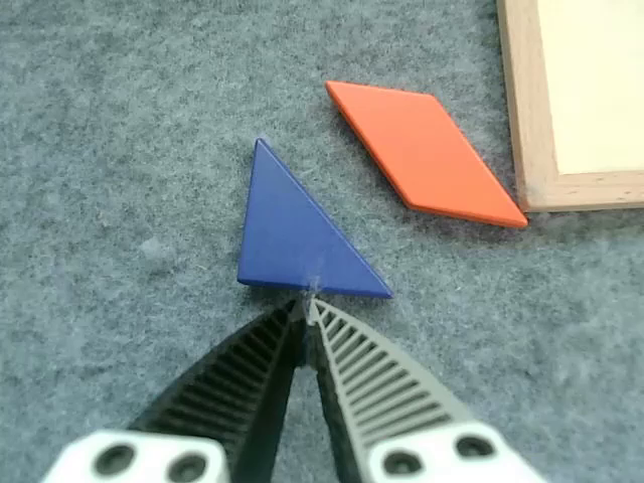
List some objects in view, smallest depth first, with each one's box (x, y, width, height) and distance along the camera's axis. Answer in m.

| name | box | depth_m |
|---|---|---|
| blue triangle block | [237, 139, 155, 159] | 0.134 |
| orange parallelogram block | [326, 82, 201, 145] | 0.135 |
| wooden tray | [497, 0, 147, 211] | 0.141 |

